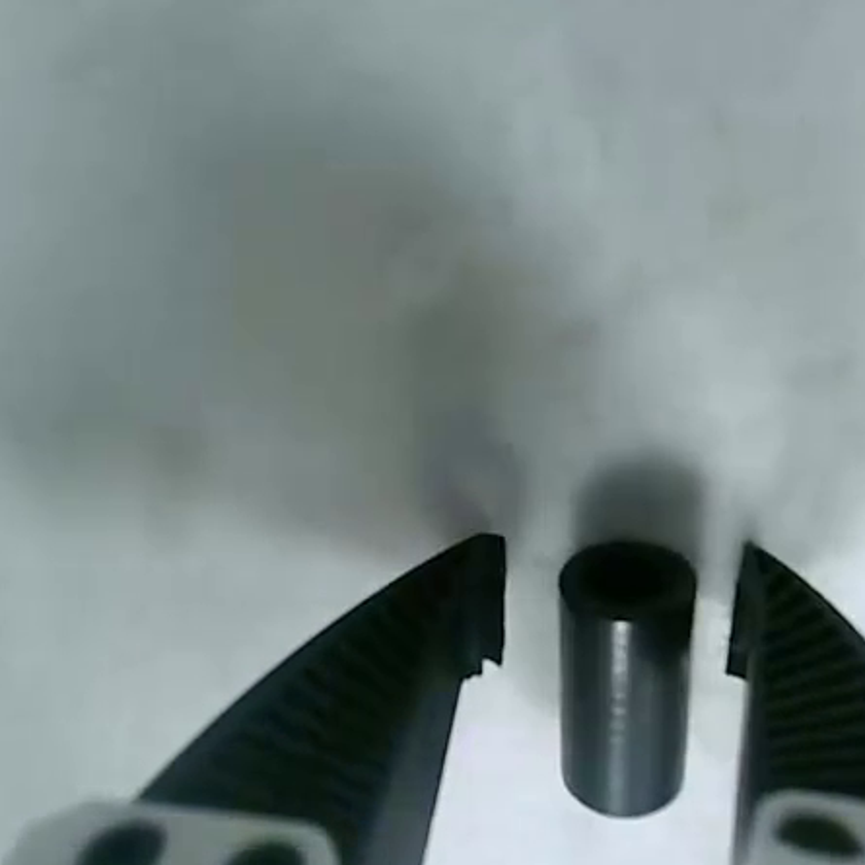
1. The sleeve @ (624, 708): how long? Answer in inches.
1.7
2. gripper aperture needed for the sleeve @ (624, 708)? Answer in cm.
1.9
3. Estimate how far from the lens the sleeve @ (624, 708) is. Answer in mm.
129
